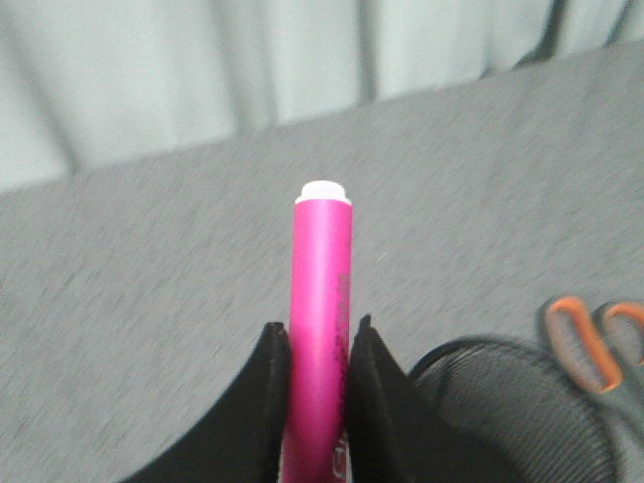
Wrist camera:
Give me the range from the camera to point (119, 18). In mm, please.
about 385mm

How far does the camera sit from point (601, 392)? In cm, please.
about 30.4cm

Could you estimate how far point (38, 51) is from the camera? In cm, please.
about 40.6cm

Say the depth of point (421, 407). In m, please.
about 0.081m

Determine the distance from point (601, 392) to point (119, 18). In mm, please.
about 424mm

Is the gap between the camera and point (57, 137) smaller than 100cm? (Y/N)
Y

